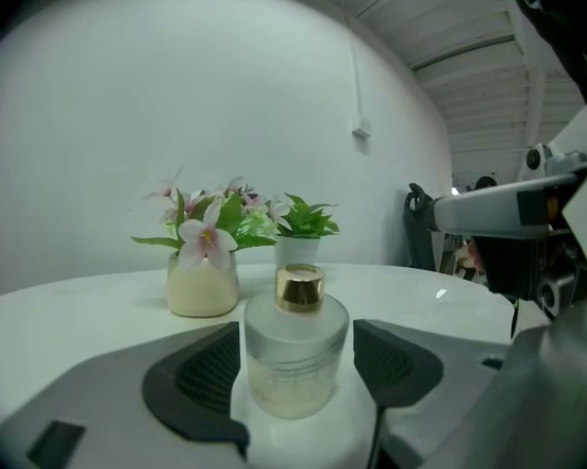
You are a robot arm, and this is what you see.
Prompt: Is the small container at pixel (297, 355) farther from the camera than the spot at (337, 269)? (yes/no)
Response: No.

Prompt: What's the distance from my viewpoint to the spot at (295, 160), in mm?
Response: Approx. 505 mm.

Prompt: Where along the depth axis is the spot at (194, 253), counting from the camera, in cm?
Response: Approx. 14.5 cm.

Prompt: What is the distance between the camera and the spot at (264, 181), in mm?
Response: Approx. 465 mm.

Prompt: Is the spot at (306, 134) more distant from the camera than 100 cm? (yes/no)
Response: No.

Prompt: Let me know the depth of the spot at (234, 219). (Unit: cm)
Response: Approx. 18.7 cm.

